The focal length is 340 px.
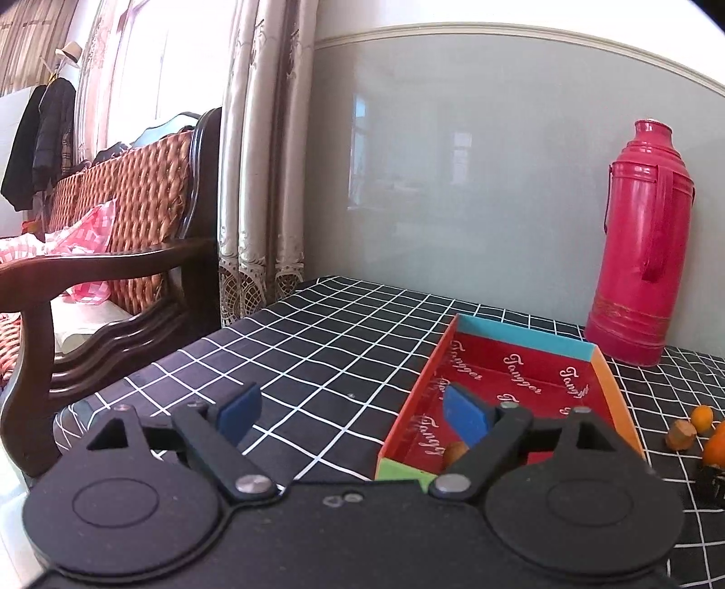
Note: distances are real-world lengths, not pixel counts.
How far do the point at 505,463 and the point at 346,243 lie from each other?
2.112 ft

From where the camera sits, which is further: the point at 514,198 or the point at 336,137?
the point at 336,137

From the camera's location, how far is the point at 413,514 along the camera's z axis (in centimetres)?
5.2

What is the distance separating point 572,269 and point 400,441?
0.485 metres

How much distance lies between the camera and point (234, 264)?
623 millimetres

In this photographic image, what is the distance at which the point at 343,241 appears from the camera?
690 millimetres

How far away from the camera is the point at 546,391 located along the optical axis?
0.307 m

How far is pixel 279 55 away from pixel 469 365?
25.33 inches

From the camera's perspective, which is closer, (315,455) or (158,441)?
(158,441)

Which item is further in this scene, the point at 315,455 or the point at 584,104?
the point at 584,104

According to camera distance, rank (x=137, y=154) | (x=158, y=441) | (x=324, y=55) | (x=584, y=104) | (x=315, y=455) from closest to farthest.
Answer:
(x=158, y=441) < (x=315, y=455) < (x=584, y=104) < (x=324, y=55) < (x=137, y=154)

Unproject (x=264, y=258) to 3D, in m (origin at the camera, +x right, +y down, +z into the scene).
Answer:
(-0.177, -0.094, 0.628)

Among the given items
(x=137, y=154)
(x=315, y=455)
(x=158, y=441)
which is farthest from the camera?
(x=137, y=154)

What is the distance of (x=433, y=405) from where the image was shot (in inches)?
11.29

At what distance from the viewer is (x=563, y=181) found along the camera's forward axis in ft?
1.543

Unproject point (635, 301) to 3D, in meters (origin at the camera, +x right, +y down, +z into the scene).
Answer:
(0.385, -0.007, 0.350)

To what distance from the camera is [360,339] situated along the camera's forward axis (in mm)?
412

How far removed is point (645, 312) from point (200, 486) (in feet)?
1.700

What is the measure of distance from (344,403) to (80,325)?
2.132 ft

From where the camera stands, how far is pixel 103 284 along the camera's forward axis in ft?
2.510

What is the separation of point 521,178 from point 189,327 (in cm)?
73.5

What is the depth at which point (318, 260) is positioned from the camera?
72.7 cm

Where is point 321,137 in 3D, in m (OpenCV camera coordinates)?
(-0.074, -0.361, 0.651)
